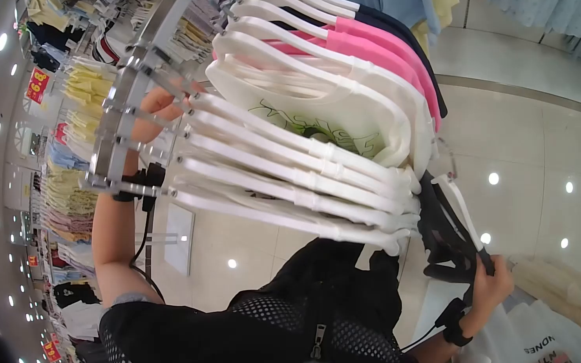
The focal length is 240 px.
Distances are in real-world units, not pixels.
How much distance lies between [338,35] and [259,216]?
231 mm

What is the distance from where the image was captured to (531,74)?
94.6 cm

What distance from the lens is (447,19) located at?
281mm

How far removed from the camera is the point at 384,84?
0.250 meters

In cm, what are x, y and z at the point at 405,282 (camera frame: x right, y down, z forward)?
(64.2, 60.5, 119.1)

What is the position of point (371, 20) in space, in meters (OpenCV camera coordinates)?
(0.101, -0.213, 0.253)

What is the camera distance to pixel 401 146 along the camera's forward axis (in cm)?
33.4

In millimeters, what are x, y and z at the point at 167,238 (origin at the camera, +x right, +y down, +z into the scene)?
(-1267, 600, 2198)

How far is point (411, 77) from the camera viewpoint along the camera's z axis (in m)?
0.277

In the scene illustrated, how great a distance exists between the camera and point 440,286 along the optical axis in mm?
1004

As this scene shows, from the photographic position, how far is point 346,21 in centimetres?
25.1

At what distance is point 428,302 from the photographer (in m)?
1.049

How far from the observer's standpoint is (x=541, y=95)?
0.995m

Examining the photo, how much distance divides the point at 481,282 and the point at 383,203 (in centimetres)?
25.1

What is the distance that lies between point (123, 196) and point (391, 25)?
433mm
